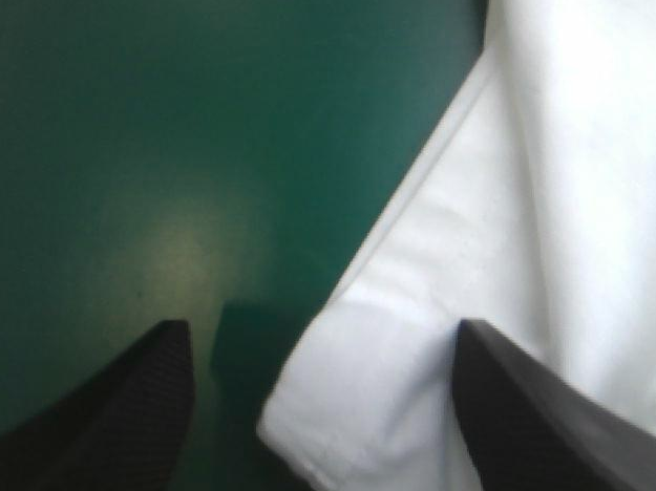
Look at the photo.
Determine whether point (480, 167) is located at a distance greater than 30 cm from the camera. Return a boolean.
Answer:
False
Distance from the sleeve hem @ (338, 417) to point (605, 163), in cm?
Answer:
Around 8.7 cm.
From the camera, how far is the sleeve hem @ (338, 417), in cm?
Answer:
Around 12.7 cm.
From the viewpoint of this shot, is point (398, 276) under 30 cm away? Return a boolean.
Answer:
True
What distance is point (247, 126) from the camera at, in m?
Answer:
Around 0.137 m.
